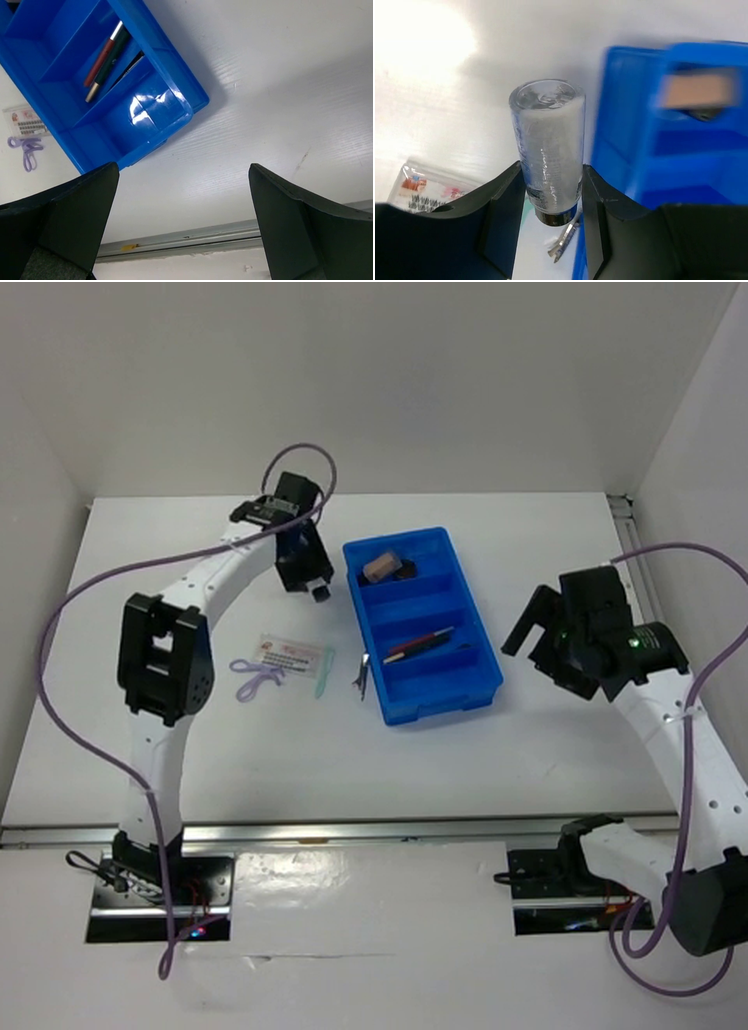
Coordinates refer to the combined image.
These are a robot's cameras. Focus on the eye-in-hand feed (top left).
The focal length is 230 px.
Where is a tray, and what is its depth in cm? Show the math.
Pixel: (148, 114)
Endpoints: (31, 106), (156, 20)
Apparent span = sqrt((156 - 31)^2 + (106 - 20)^2) = 152 px
Actual span: about 20.8 cm
Depth = focal length * actual span / apparent span = 230 * 20.8 / 152 = 31.5 cm
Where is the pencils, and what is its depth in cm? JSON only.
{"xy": [107, 62], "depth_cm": 33.0}
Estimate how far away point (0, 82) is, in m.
0.44
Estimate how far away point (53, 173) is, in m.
0.47
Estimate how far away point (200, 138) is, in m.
0.34
